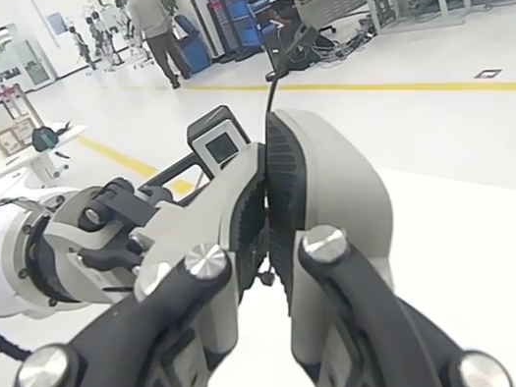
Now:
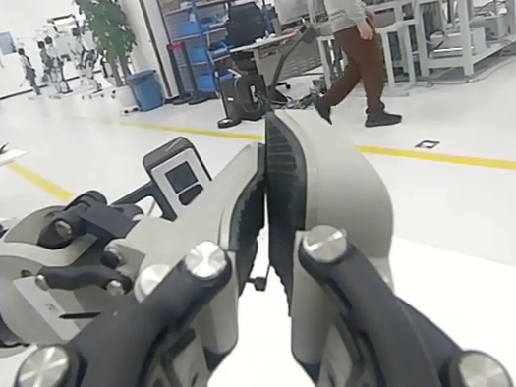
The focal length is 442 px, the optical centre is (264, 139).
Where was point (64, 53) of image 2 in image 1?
[111, 25]
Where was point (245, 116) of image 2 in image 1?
[292, 66]
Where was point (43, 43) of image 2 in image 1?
[91, 18]
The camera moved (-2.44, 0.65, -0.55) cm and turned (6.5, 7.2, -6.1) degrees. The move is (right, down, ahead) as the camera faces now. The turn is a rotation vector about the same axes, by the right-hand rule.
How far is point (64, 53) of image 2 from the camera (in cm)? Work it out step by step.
Same point in image 1: (111, 25)
Lens distortion: small
With the camera's turn undone = (111, 25) rotated by (-6.5, -7.2, 6.1) degrees = (61, 54)
Parallax in x = 61 - 64 = -3 px, too small to triangulate
Depth ~ 690.4 cm
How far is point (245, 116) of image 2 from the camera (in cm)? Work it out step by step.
Same point in image 1: (292, 66)
Lens distortion: small
With the camera's turn undone = (292, 66) rotated by (-6.5, -7.2, 6.1) degrees = (241, 117)
Parallax in x = 241 - 245 = -4 px, too small to triangulate
Depth ~ 433.5 cm
